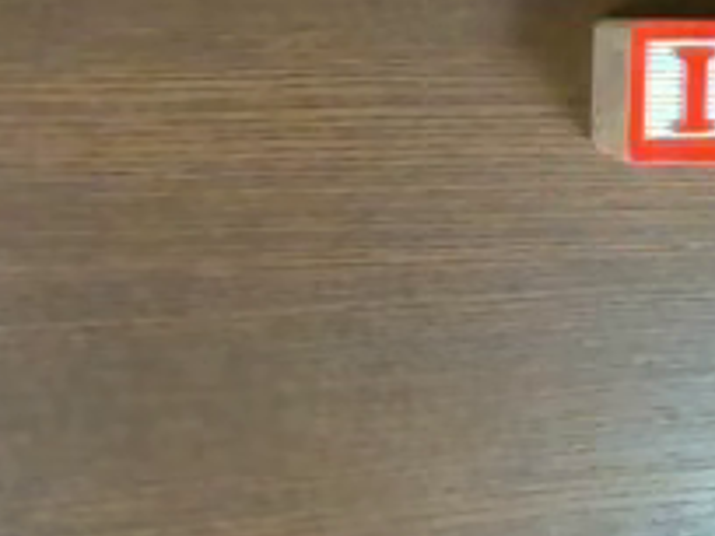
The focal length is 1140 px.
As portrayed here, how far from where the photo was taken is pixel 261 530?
0.285 m

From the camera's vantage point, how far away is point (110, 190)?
0.865ft

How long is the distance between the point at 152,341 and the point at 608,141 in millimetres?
114

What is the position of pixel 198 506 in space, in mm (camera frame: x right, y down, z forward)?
(-36, 56, 283)

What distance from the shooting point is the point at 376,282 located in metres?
0.273

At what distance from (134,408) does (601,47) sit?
0.446 ft

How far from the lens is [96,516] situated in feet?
0.924

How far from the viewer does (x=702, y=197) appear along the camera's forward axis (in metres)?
0.273

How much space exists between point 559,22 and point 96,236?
0.116 m

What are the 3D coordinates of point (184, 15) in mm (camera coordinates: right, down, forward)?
(-37, -55, 256)

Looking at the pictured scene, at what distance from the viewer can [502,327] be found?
27.7cm

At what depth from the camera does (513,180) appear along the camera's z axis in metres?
0.269

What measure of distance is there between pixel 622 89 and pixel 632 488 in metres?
0.109

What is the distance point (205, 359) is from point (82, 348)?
27mm

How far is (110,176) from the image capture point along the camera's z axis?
0.863 feet

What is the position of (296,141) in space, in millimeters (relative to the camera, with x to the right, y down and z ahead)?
(-13, -29, 264)

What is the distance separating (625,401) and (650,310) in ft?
0.080

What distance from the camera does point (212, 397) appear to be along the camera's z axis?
277 mm
